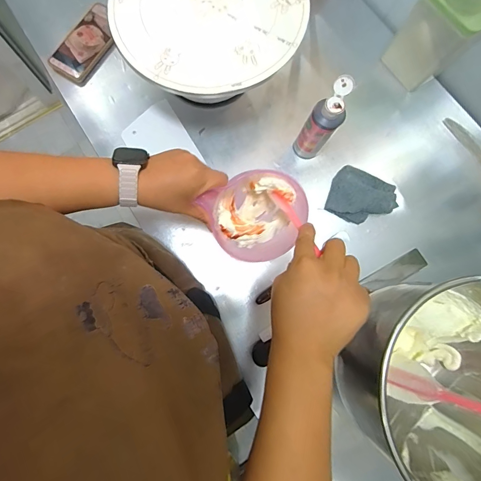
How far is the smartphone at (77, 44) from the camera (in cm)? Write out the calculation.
Edges: (106, 7), (55, 72)
Real size parallel to the image plane ≈ 15.6 cm
Size in the image = √((106 − 55)² + (72 − 7)²) = 83 px
Focal length ≈ 330 px
Distance from the camera = focal length × real size ÷ size in the image = 330 × 15.6 ÷ 83 = 62.0 cm
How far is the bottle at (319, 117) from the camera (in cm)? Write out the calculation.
Edges: (354, 81), (294, 154)
Real size parallel to the image plane ≈ 14.5 cm
Size in the image = √((354 − 294)² + (154 − 81)²) = 94 px
Distance from the camera = focal length × real size ÷ size in the image = 330 × 14.5 ÷ 94 = 50.9 cm
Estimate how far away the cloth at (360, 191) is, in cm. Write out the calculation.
Edges: (333, 177), (397, 208)
Real size parallel to the image plane ≈ 11.7 cm
Size in the image = √((397 − 333)² + (208 − 177)²) = 71 px
Distance from the camera = focal length × real size ÷ size in the image = 330 × 11.7 ÷ 71 = 54.4 cm
